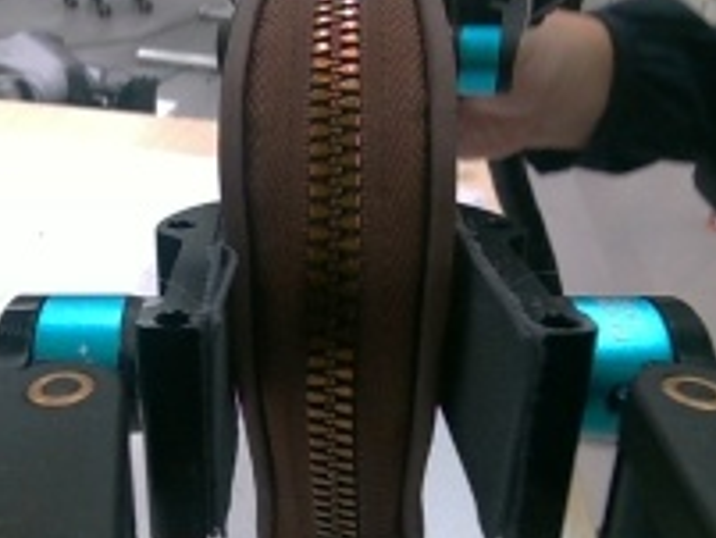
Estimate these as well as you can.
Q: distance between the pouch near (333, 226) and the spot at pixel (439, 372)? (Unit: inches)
0.9 inches
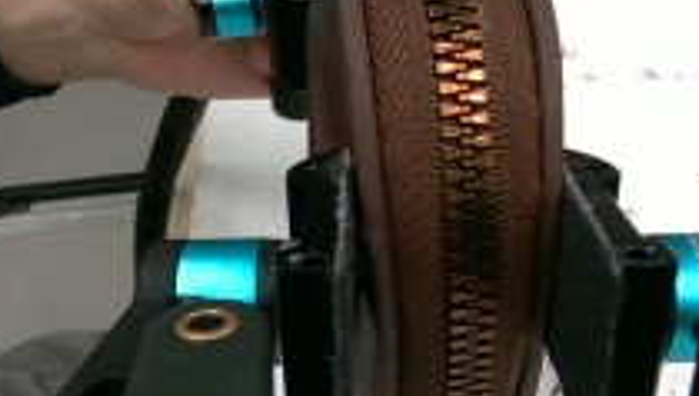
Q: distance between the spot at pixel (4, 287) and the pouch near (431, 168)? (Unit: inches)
58.7 inches
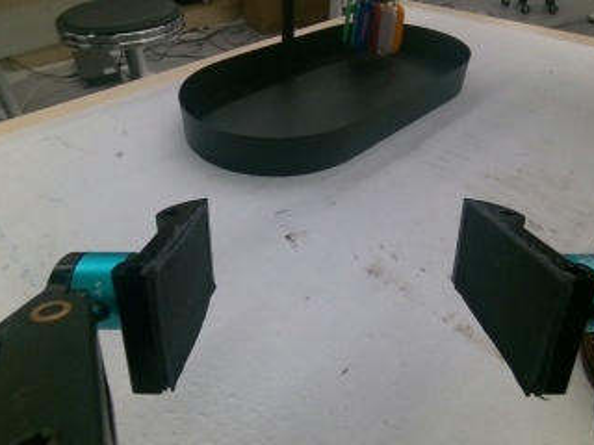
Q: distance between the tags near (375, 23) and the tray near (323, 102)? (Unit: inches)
5.0 inches
